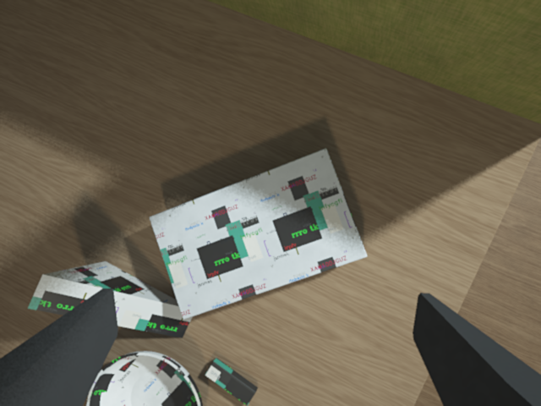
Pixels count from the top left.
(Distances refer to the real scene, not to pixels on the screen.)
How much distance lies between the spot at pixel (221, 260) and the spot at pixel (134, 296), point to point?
~11.8 centimetres.
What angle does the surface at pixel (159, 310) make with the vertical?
~51 deg.
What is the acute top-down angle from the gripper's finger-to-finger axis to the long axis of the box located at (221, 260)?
~21 deg.
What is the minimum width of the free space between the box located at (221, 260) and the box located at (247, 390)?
~6.6 centimetres.
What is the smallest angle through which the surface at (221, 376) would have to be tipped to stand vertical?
~90 deg.
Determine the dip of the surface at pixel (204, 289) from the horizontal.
~0 deg.
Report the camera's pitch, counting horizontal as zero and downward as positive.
~80 deg.
